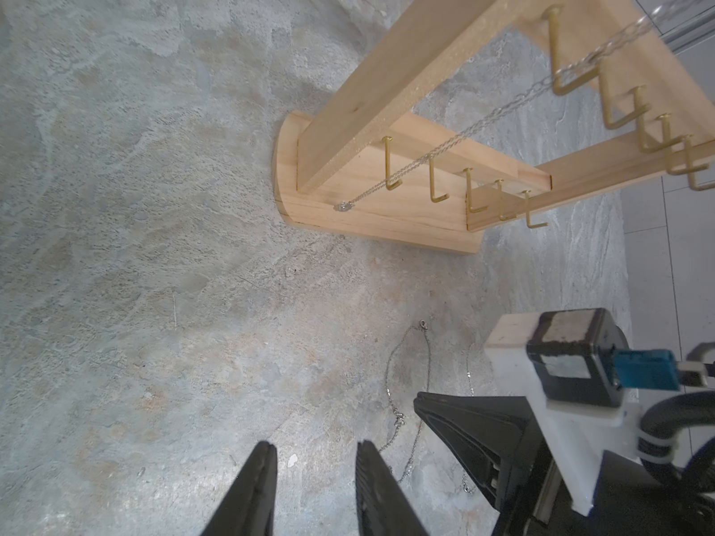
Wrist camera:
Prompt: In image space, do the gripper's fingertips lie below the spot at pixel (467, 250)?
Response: yes

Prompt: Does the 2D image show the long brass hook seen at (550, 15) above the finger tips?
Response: yes

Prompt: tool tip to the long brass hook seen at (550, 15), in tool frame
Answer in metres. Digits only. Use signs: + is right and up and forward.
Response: +0.08, +0.12, +0.07

